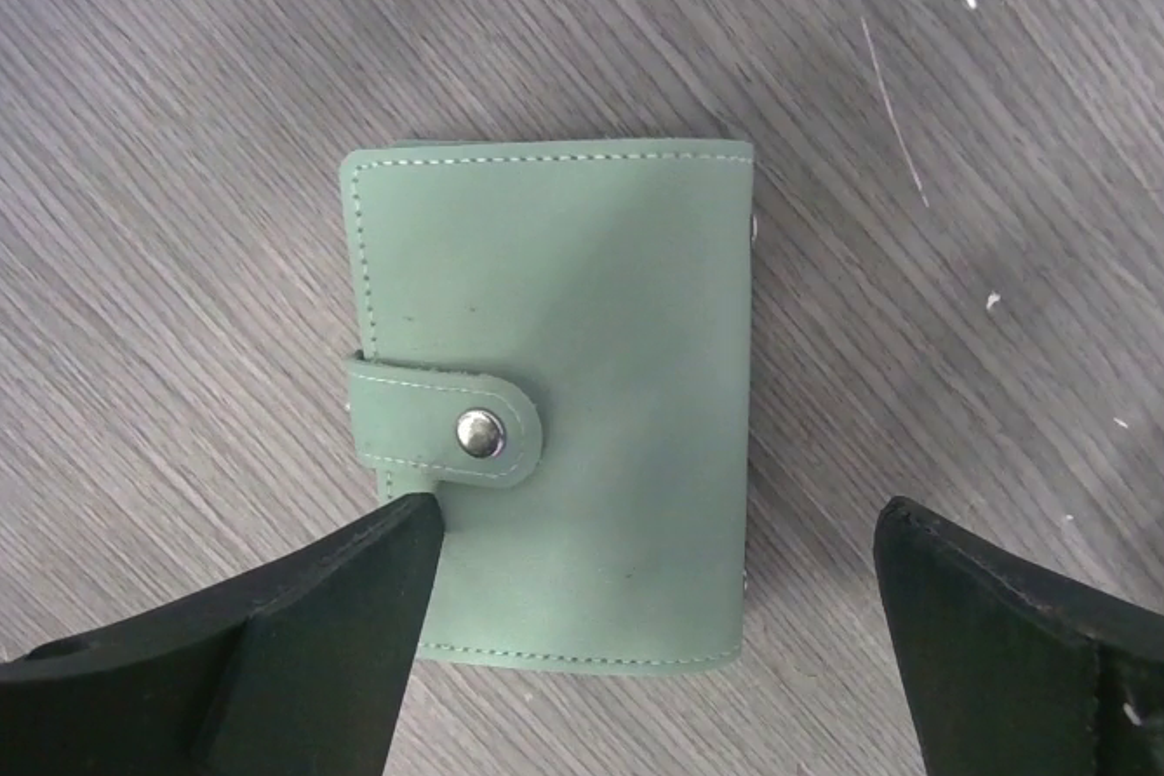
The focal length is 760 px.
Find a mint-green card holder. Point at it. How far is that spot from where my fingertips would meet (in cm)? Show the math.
Where the fingertips would meet: at (650, 509), depth ~ 14.9 cm
Mint-green card holder: at (548, 369), depth ~ 14.0 cm
Ahead = object depth - fingertip depth = 14.0 - 14.9 = -0.9 cm
Right of the fingertips ~ -1.9 cm
Down from the fingertips ~ -2.7 cm
Straight-line distance = sqrt(ahead**2 + right**2 + down**2) = sqrt((-0.9)**2 + (-1.9)**2 + (-2.7)**2) = 3.4 cm
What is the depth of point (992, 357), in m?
0.151
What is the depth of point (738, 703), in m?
0.176
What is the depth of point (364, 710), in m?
0.113
